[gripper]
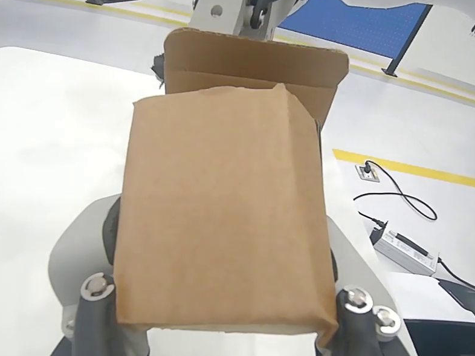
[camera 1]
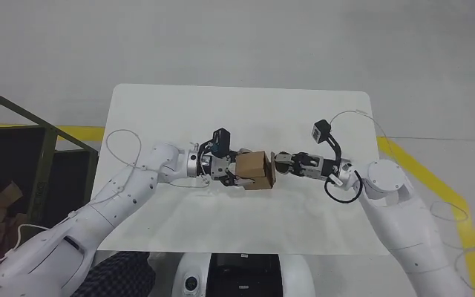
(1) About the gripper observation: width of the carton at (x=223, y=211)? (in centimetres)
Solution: Approx. 6.9 cm
